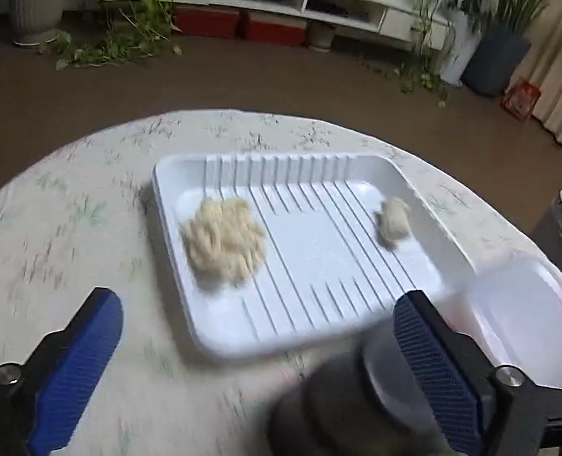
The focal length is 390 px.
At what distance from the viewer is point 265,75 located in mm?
1614

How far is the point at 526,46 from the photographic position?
83.44 inches

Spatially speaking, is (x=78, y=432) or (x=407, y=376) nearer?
(x=407, y=376)

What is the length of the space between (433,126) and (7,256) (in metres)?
1.870

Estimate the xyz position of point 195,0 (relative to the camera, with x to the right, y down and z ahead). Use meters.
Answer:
(-0.367, -0.995, 1.474)

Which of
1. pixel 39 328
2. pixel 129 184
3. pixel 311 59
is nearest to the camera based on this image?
pixel 39 328

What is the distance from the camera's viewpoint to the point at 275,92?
60.19 inches

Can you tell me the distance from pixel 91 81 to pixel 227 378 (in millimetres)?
1366

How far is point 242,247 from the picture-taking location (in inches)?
11.53

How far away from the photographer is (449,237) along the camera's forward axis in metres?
0.371

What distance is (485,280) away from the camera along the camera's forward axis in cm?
20.3

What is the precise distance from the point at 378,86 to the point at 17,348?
1.994 metres

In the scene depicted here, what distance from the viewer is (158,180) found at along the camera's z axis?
1.024 feet

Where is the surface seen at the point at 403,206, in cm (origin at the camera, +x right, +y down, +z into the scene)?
(12.8, -2.1, 39.6)

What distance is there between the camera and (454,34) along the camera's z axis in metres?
2.021

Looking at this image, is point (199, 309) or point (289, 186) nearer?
point (199, 309)

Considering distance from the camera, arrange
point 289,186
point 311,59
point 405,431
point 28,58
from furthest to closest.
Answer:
1. point 311,59
2. point 28,58
3. point 289,186
4. point 405,431

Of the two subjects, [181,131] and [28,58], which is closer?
[181,131]

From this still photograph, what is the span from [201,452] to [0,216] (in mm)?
243

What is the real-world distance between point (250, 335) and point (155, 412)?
89mm

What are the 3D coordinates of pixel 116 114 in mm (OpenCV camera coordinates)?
(-538, -366, 1161)

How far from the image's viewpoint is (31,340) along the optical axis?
8.38 inches

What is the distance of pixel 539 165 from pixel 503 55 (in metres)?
0.796
